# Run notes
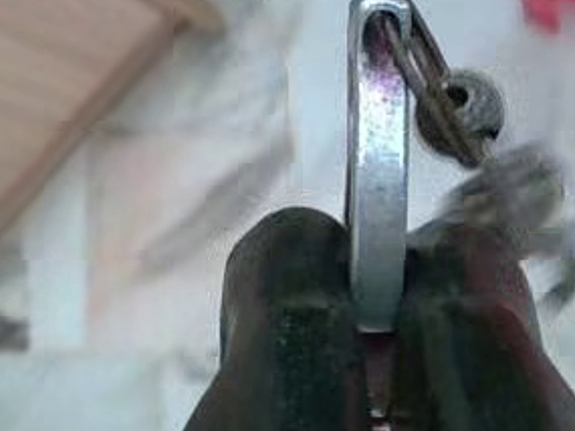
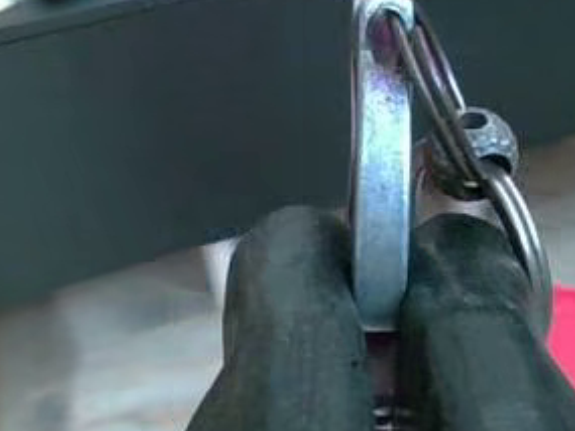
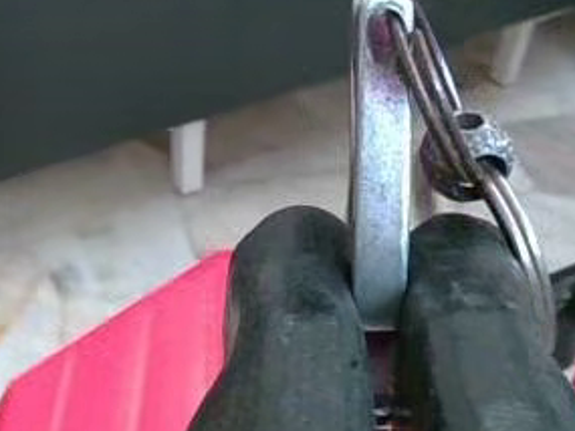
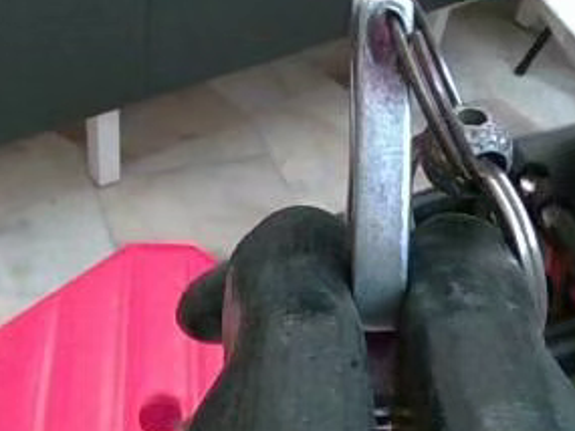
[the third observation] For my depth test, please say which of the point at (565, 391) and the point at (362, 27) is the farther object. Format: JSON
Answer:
{"value": "point at (362, 27)"}
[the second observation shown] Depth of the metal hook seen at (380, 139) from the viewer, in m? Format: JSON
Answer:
{"value_m": 0.086}
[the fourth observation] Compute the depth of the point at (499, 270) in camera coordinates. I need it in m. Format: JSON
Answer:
{"value_m": 0.086}
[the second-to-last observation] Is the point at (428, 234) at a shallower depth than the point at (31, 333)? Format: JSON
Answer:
{"value": true}
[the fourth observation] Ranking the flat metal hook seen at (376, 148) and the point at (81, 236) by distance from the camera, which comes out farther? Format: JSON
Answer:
{"value": "point at (81, 236)"}
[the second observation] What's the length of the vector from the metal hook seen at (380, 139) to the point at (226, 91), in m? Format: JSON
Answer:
{"value_m": 0.866}
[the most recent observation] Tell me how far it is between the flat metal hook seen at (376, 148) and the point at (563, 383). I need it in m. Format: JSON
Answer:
{"value_m": 0.032}
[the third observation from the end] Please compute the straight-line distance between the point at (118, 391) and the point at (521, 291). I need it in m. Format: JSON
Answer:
{"value_m": 1.147}
